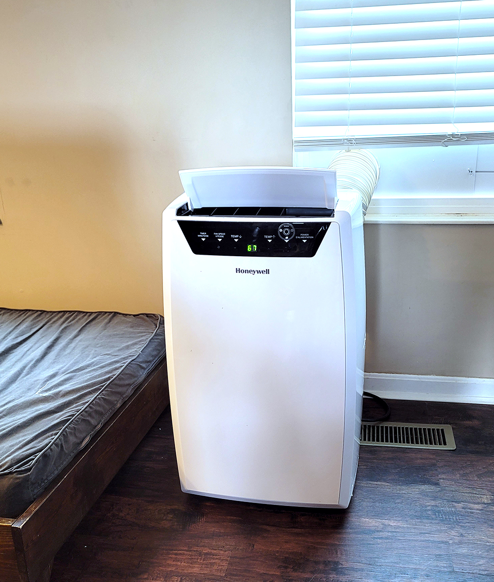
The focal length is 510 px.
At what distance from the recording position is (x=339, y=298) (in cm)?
117

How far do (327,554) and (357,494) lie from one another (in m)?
0.24

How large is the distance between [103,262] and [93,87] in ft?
2.15

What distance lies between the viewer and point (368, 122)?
5.51 ft

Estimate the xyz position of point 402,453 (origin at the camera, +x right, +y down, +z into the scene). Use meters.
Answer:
(0.50, 0.52, 1.62)

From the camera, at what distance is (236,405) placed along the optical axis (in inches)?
51.2

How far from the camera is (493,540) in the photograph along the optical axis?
1.27 metres

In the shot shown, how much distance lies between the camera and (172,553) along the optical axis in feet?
4.21

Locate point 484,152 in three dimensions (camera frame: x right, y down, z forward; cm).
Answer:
(80, -46, 170)

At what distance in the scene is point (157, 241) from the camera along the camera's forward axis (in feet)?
6.40

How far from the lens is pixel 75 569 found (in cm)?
125

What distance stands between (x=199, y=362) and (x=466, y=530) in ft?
2.68

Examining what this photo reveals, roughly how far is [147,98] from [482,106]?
1118mm

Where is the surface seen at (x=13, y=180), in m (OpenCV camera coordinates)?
(-0.91, -0.43, 1.98)

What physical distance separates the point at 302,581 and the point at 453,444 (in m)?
0.74

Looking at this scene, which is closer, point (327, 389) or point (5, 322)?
point (327, 389)

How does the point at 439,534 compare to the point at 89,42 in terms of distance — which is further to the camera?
the point at 89,42

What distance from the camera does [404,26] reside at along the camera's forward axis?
1.58 metres

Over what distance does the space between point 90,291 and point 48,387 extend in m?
0.70

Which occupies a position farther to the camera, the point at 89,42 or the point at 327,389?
the point at 89,42

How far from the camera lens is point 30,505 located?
3.61 feet
